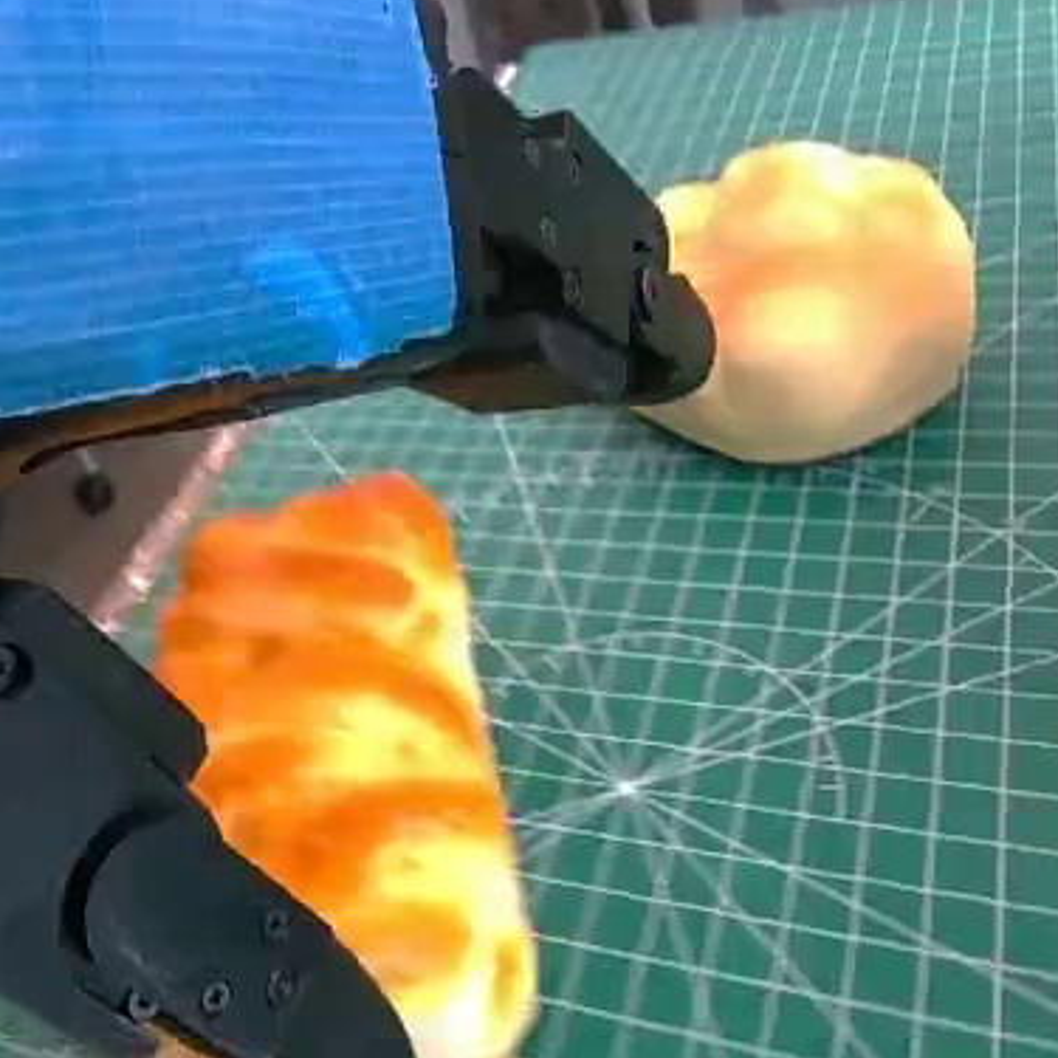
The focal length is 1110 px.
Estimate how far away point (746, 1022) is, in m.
0.15
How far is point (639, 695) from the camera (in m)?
0.20
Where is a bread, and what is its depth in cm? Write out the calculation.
Location: (828, 258)
Endpoints: (803, 462), (824, 143)
Apparent span = √((824 − 803)² + (462 − 143)²) = 320 px
Physical span ≈ 6.6 cm
Distance = focal length × physical span / apparent span = 1110 × 6.6 / 320 = 22.9 cm
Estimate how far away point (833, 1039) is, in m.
0.15
